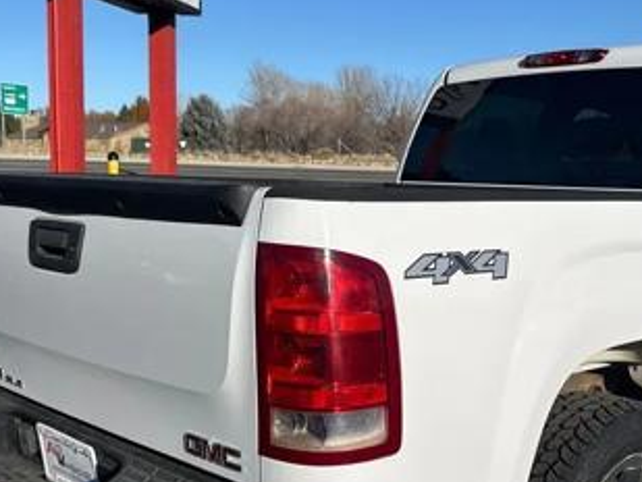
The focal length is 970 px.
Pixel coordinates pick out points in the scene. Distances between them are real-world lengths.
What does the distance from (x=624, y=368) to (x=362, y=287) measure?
1460 millimetres

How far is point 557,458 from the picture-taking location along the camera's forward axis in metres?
2.56

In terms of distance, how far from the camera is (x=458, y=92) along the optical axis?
15.1 ft

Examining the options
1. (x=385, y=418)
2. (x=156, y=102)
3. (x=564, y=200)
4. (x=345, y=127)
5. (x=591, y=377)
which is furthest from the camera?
(x=345, y=127)

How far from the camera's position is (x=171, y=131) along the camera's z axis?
7.96m

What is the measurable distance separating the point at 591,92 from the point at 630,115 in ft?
0.78

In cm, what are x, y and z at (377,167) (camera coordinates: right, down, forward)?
(323, -416, 5508)

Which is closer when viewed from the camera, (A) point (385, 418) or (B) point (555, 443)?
(A) point (385, 418)

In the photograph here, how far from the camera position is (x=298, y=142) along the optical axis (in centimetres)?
7348

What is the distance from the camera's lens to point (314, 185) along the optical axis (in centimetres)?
217

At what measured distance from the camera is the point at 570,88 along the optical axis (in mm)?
4096

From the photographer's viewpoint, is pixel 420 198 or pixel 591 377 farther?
pixel 591 377

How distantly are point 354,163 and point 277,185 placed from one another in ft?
188

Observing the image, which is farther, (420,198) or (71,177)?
(71,177)

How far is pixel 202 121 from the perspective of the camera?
7385cm

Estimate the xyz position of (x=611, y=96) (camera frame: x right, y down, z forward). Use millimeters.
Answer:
(1211, -604, 3947)

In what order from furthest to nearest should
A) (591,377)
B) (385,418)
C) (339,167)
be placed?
(339,167) → (591,377) → (385,418)

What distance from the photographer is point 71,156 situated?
22.1ft

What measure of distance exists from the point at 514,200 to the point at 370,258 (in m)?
0.50

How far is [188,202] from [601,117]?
226 centimetres

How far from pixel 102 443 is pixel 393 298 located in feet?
3.44

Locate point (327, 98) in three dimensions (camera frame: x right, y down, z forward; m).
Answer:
(0.58, -10.70, 73.98)

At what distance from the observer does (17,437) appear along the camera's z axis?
319 cm
